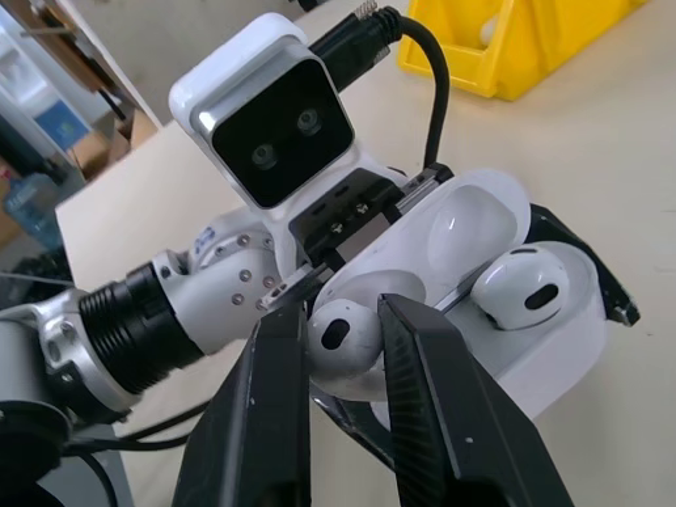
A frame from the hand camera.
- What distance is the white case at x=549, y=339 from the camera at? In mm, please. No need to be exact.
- about 113 millimeters
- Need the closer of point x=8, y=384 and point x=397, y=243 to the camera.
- point x=397, y=243
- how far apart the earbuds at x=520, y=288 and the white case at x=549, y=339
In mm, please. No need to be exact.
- about 14 millimeters
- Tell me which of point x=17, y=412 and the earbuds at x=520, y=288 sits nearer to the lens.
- the earbuds at x=520, y=288
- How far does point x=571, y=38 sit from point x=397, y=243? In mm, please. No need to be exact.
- about 331 millimeters
